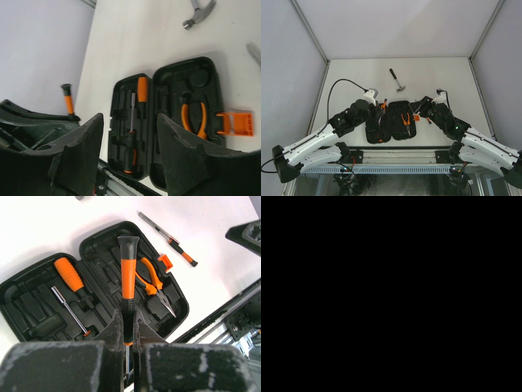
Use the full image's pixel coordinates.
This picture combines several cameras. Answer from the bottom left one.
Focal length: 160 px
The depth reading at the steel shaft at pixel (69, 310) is 28.3 centimetres.
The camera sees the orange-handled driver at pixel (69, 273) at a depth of 28.2 centimetres.
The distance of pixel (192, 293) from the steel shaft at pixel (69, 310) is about 29.8 centimetres.
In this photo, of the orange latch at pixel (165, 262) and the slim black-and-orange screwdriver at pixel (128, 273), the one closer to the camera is the slim black-and-orange screwdriver.
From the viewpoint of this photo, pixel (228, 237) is 21.1 centimetres away.
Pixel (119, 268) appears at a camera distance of 33.9 centimetres.
